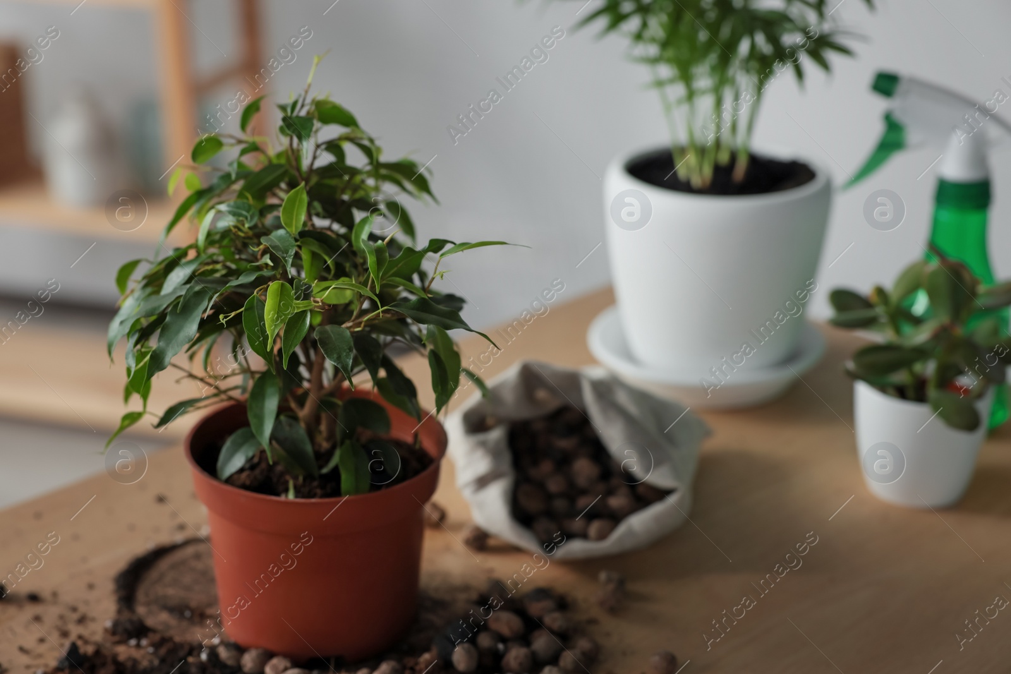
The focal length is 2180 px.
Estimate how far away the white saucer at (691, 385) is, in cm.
142.8
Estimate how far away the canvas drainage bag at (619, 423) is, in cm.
132.1
